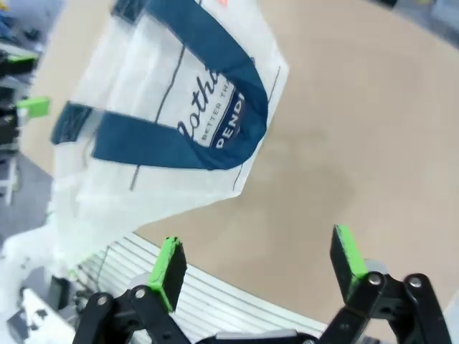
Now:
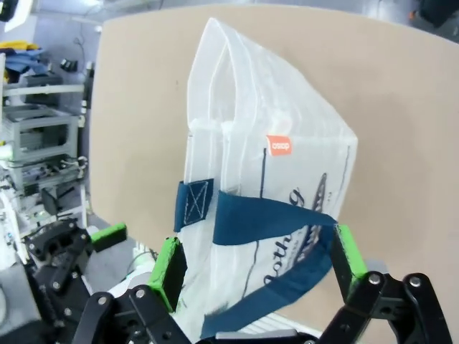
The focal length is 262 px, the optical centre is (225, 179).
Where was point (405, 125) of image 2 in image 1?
[341, 66]
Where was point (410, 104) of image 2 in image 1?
[347, 51]
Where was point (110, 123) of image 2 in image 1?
[69, 52]
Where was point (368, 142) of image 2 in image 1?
[306, 75]
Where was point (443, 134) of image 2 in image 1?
[377, 78]
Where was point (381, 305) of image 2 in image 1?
on the gripper
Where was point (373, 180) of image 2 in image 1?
[307, 107]
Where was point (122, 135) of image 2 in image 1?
[77, 61]
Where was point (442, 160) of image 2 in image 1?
[374, 99]
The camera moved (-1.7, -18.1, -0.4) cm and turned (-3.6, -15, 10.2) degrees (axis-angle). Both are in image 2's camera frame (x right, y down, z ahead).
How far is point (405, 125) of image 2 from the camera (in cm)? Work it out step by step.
Same point in image 1: (341, 66)
Lens distortion: too large to triangulate
Estimated depth ≈ 33.3 cm
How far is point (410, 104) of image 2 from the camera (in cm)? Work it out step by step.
Same point in image 1: (347, 51)
Lens distortion: too large to triangulate
Estimated depth ≈ 32.3 cm
